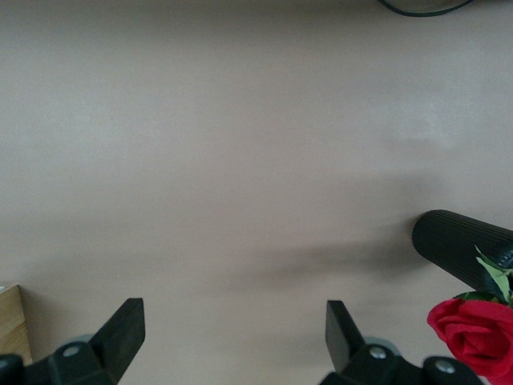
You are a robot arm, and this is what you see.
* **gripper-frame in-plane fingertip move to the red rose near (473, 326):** Right by 17.0 cm / down by 4.5 cm
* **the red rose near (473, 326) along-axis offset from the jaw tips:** 5.6 cm
